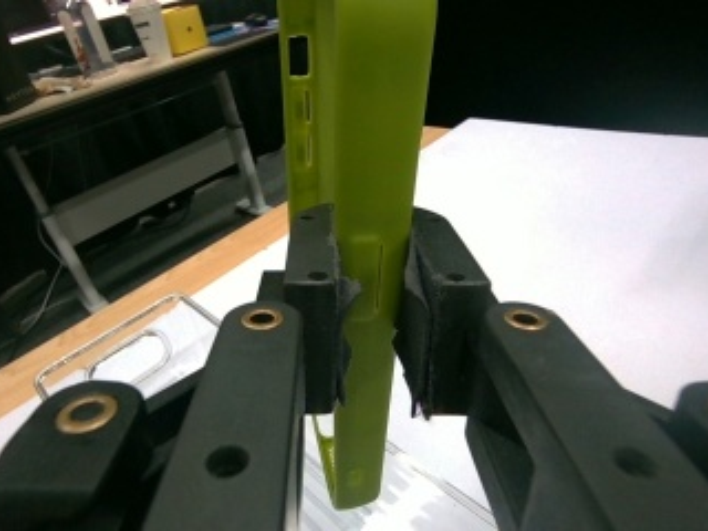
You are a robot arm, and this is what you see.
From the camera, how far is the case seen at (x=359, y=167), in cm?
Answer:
It's roughly 8.7 cm from the lens.
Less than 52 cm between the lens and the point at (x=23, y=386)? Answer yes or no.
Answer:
Yes
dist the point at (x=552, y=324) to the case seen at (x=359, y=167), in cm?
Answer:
roughly 4.2 cm
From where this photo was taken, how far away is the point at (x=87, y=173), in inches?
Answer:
About 63.4 in.
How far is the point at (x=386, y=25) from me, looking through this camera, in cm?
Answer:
About 7.5 cm from the camera.
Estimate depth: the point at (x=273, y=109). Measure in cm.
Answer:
246.9 cm.
